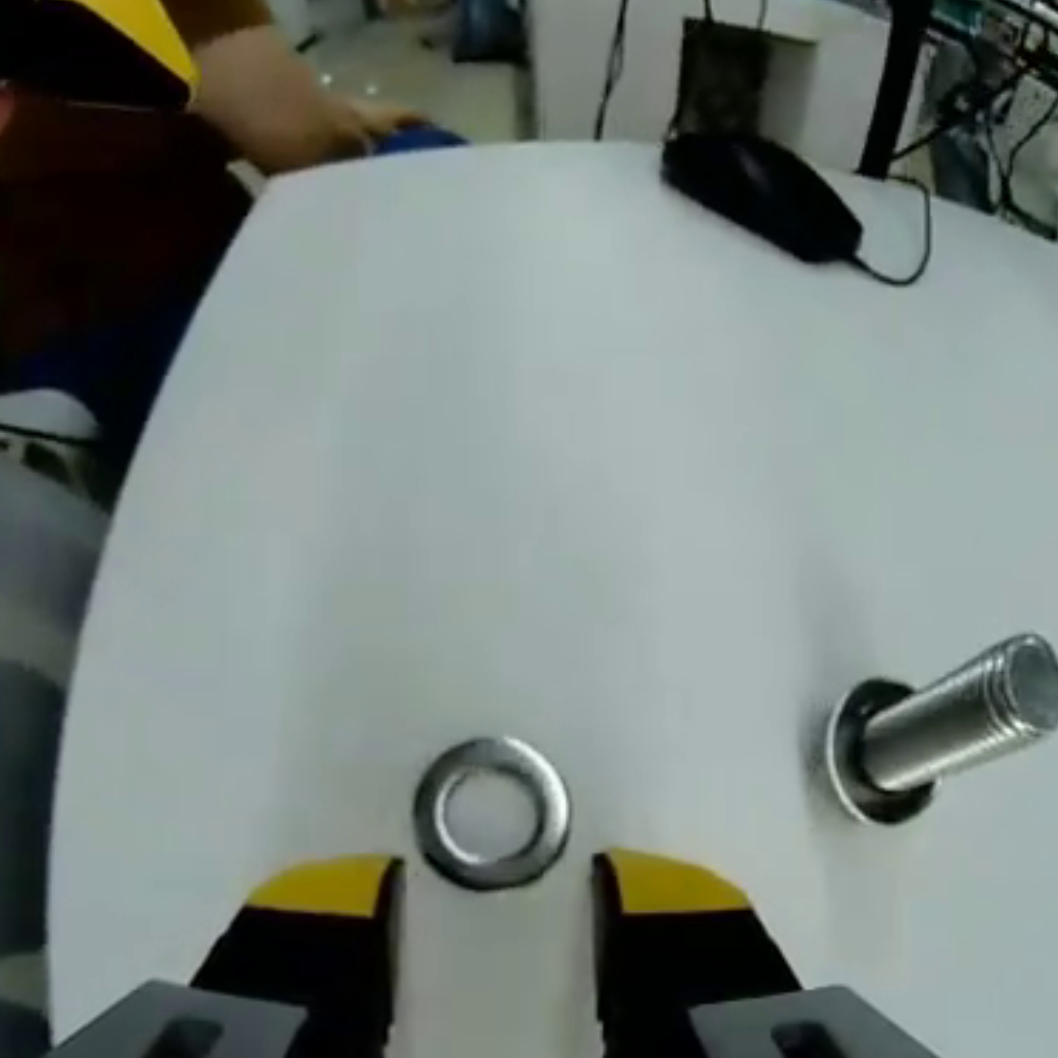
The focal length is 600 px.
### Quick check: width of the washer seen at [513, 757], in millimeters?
36 millimeters.

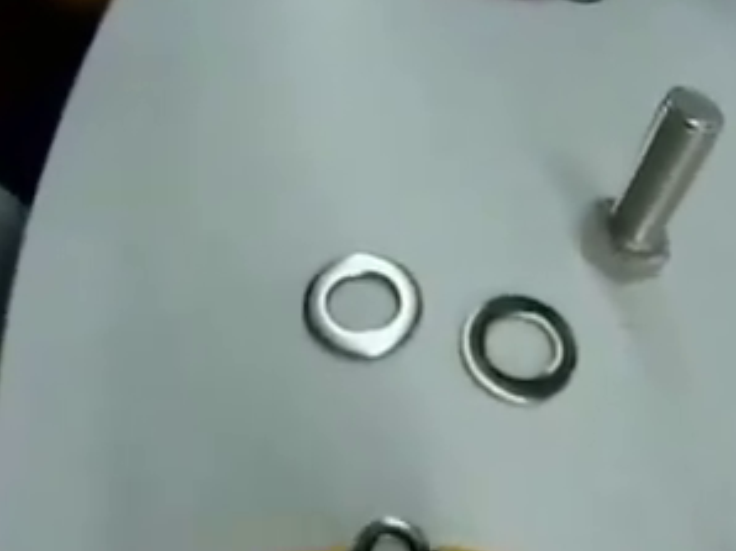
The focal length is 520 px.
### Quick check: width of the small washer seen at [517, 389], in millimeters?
35 millimeters.

